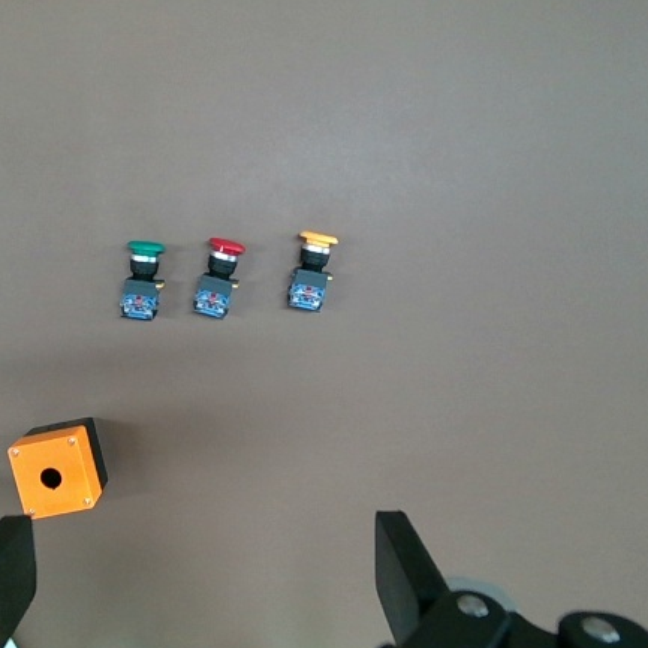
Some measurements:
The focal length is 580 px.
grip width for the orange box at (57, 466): 8.9 centimetres
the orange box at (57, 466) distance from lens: 57.8 centimetres
